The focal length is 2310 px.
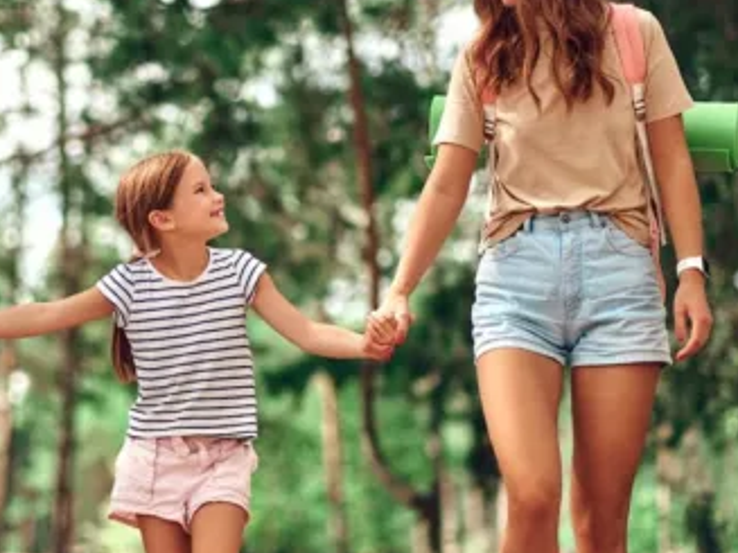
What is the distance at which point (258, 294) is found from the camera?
7.26m

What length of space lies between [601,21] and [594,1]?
2.9 inches

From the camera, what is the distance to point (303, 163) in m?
27.2

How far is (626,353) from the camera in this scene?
6813 mm

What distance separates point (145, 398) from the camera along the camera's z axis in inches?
281

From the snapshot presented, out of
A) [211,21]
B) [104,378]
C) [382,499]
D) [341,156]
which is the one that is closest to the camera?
[211,21]

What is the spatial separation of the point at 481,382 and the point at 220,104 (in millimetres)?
17745

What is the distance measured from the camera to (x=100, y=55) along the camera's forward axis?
2146 cm

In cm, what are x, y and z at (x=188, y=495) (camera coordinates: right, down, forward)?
(-55, 67, 700)

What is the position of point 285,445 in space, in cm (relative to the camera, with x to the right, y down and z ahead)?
(-171, 347, 4738)

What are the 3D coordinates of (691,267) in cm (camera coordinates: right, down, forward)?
(98, -3, 713)

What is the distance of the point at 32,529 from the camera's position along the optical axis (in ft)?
218

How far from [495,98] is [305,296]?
76.2 feet

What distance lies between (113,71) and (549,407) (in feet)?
44.7

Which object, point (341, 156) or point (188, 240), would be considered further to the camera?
point (341, 156)

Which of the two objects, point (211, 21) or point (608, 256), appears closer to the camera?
point (608, 256)

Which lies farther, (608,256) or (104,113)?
(104,113)

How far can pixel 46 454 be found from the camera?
6354cm

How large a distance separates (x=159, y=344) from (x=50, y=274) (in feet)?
78.6

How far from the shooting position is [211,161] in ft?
83.8

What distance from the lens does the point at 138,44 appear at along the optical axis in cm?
1980

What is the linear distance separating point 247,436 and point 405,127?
15.6 metres

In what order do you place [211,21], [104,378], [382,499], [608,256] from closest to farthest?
[608,256] → [211,21] → [104,378] → [382,499]
